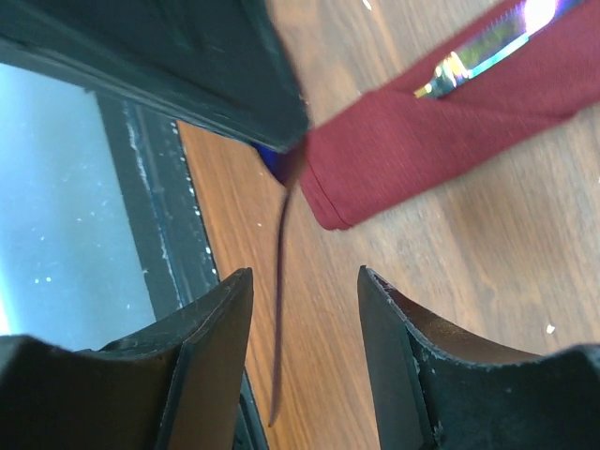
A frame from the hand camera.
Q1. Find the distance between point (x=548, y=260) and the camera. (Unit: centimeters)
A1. Along the camera's viewing axis, point (x=548, y=260) is 24.9cm out.

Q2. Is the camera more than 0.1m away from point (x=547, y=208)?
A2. Yes

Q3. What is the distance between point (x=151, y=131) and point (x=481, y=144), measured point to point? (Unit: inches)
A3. distance from point (x=151, y=131) to point (x=481, y=144) is roughly 13.5in

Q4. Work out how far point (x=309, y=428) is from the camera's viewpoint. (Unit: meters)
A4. Point (x=309, y=428) is at a depth of 0.365m.

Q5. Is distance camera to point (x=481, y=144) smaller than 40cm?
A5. Yes

